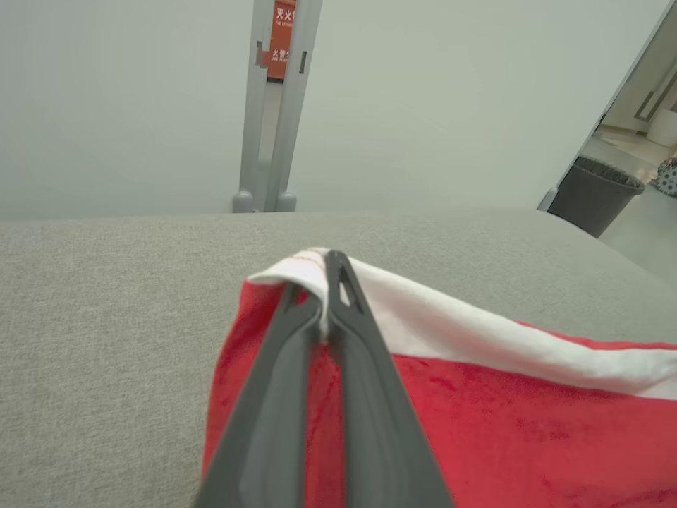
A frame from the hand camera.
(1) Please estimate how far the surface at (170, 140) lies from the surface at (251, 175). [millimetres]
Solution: 157
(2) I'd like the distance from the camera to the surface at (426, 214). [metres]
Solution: 0.490
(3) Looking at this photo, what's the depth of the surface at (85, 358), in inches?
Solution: 7.5
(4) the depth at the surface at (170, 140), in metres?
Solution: 0.539
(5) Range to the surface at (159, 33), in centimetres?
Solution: 44.4
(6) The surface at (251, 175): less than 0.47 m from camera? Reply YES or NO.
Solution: NO
